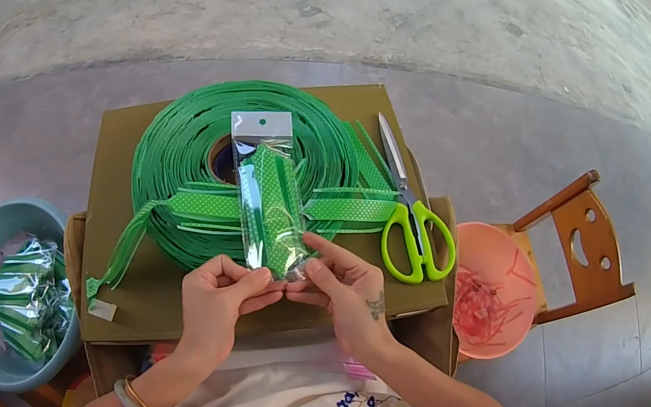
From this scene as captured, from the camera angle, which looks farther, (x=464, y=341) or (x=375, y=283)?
(x=464, y=341)

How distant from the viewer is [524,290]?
24.58 inches

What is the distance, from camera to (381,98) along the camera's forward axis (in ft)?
1.79

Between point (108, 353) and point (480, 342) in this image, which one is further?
point (480, 342)

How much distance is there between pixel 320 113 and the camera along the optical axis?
46.0cm

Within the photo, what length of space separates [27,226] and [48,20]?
1.36 meters

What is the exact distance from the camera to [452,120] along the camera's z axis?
1.21 metres

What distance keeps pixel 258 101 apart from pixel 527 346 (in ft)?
3.21

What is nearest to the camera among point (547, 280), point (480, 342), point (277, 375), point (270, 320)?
point (277, 375)

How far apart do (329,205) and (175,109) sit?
234 mm

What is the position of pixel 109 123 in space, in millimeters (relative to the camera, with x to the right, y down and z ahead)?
(-319, -125, 474)

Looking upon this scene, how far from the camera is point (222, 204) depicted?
1.200 ft

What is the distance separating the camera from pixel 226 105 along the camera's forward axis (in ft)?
1.48

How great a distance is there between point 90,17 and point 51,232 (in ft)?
4.09

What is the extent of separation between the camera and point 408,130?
3.774 ft

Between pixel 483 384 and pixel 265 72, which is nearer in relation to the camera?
pixel 483 384

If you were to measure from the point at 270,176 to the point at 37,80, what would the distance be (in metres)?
1.34

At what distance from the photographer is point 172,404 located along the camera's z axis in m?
0.28

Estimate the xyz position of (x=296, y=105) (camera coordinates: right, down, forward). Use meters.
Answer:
(-0.035, -0.127, 0.464)

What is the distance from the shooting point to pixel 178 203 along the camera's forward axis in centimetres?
34.5

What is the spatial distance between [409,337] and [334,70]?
99.7 cm

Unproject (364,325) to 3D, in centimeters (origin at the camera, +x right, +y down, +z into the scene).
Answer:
(3.7, 11.1, 32.4)

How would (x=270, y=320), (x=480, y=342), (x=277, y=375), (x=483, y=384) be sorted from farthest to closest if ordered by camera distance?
(x=483, y=384) → (x=480, y=342) → (x=270, y=320) → (x=277, y=375)
